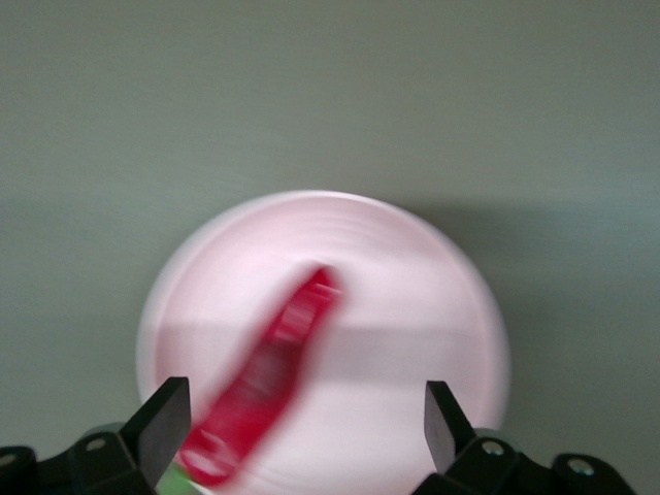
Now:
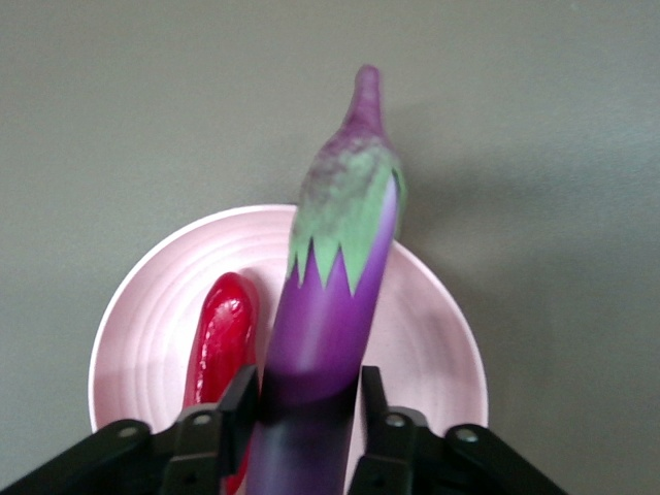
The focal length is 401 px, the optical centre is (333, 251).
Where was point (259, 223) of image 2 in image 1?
[336, 207]
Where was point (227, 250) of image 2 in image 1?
[299, 223]
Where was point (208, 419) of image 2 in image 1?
on the gripper
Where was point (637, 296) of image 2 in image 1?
[621, 344]
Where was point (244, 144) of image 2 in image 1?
[334, 135]
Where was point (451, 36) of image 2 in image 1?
[532, 93]
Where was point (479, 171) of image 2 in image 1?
[525, 212]
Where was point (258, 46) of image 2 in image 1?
[368, 53]
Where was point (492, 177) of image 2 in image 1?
[534, 220]
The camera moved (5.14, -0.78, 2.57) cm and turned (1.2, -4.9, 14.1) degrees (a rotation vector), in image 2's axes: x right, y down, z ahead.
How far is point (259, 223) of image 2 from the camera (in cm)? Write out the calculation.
In image 1: (336, 207)
Lens distortion: small
With the camera's turn undone = (336, 207) rotated by (-1.2, 4.9, -14.1) degrees = (360, 212)
Disparity in x = 360 − 259 = 101 px
Pixels from centre = 360 − 333 = 27 px
Depth = (focal length × move right − pixels from centre × move ahead) / disparity = (401 × 5.14 − 27 × 2.57) / 101 = (2061.14 − 69.39) / 101 = 1991.75 / 101 = 19.7 cm
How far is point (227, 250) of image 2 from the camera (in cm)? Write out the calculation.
In image 1: (299, 223)
Lens distortion: small
With the camera's turn undone = (299, 223) rotated by (-1.2, 4.9, -14.1) degrees = (328, 236)
Disparity in x = 328 − 227 = 101 px
Pixels from centre = 328 − 333 = -5 px
Depth = (focal length × move right − pixels from centre × move ahead) / disparity = (401 × 5.14 − (-5) × 2.57) / 101 = (2061.14 − (-12.85)) / 101 = 2073.99 / 101 = 20.5 cm
